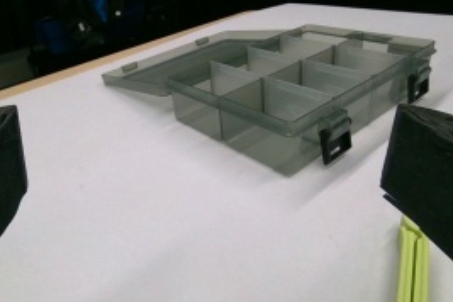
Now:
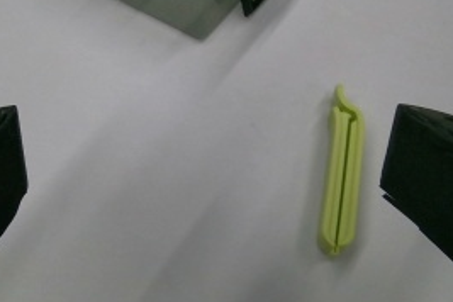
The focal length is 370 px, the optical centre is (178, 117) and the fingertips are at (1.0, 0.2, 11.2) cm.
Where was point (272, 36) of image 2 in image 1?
[346, 181]
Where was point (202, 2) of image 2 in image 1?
[293, 148]
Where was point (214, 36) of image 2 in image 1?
[299, 175]
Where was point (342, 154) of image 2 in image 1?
[410, 260]
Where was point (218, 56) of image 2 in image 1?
[302, 188]
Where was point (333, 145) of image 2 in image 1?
[402, 254]
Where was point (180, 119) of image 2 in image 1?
[268, 225]
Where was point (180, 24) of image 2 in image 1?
[273, 163]
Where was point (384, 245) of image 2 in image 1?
out of view
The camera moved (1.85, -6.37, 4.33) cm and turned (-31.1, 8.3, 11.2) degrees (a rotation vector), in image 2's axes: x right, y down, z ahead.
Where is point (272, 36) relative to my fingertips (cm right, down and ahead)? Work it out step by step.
Same point in image 1: (346, 181)
Lens distortion: small
Corrected for the turn = (346, 181) rotated by (31.1, -8.3, -11.2) degrees = (283, -55)
Shift in y = -55 - 36 = -91 px
Pixels from centre = -55 - 117 = -172 px
Depth = (focal length × move down - pixels from centre × move ahead) / shift = (370 × (-6.37) - (-172) × 4.33) / (-91) = (-2356.9 - (-744.76)) / (-91) = -1612.14 / (-91) = 17.7 cm
Right of the camera = (x - centre x) × depth / focal length = (272 - 178) × 17.7 / 370 = 4.5 cm
Down from the camera = (y - centre y) × depth / focal length = (36 - 117) × 17.7 / 370 = -3.9 cm
From the fingertips = (right, down, depth) - fingertips = (4.5, -3.9, 17.7) - (1.0, 0.2, 11.2) = (3.5, -4.1, 6.5) cm
Between the fingers? no
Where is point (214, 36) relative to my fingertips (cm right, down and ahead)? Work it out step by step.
Same point in image 1: (299, 175)
Lens distortion: small
Corrected for the turn = (299, 175) rotated by (31.1, -8.3, -11.2) degrees = (237, -53)
Shift in y = -53 - 36 = -89 px
Pixels from centre = -53 - 117 = -170 px
Depth = (focal length × move down - pixels from centre × move ahead) / shift = (370 × (-6.37) - (-170) × 4.33) / (-89) = (-2356.9 - (-736.1)) / (-89) = -1620.8 / (-89) = 18.2 cm
Right of the camera = (x - centre x) × depth / focal length = (214 - 178) × 18.2 / 370 = 1.8 cm
Down from the camera = (y - centre y) × depth / focal length = (36 - 117) × 18.2 / 370 = -4.0 cm
From the fingertips = (right, down, depth) - fingertips = (1.8, -4.0, 18.2) - (1.0, 0.2, 11.2) = (0.8, -4.2, 7.0) cm
Between the fingers? no
